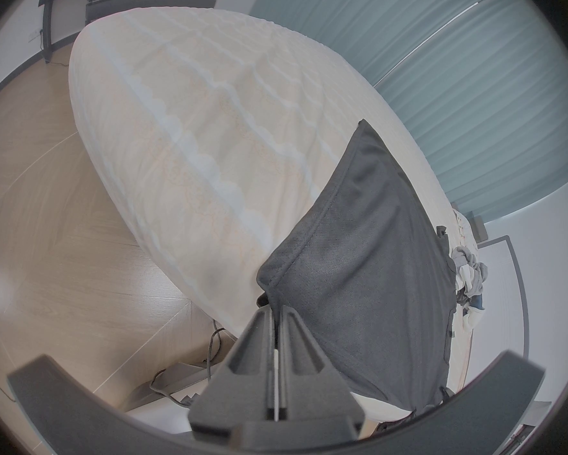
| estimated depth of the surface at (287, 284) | 11.5 centimeters |
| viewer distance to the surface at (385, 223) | 20.3 centimeters |
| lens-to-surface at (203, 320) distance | 43.8 centimeters |
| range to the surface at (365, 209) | 19.1 centimeters |
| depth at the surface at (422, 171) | 61.7 centimeters |
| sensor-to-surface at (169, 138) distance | 10.4 centimeters |
